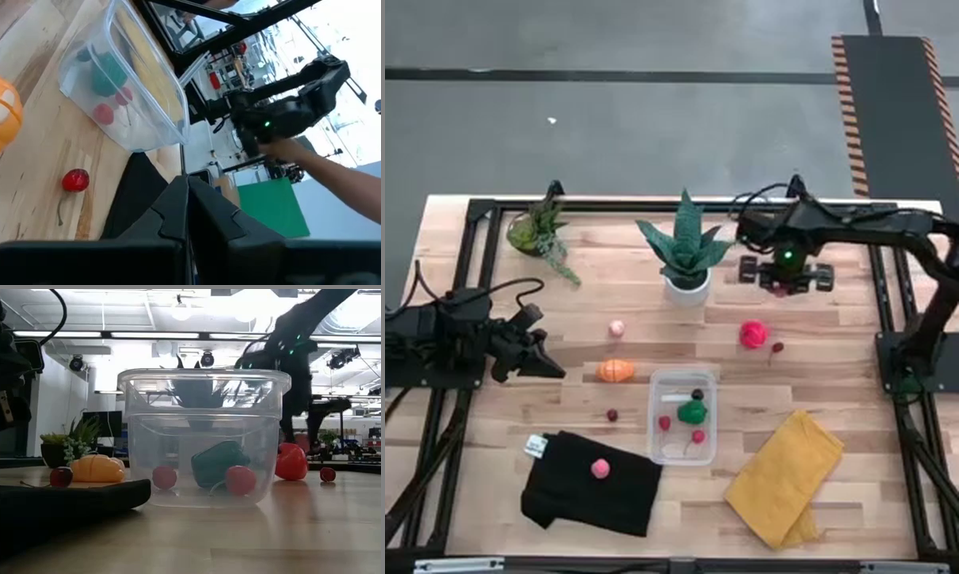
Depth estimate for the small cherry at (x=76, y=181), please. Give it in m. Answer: 0.22
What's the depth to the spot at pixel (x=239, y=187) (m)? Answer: 3.34
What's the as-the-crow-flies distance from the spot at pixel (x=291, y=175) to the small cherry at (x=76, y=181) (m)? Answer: 3.23
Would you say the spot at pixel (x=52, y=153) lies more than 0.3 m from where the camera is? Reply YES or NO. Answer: NO.
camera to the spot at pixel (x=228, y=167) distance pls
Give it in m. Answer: 3.85
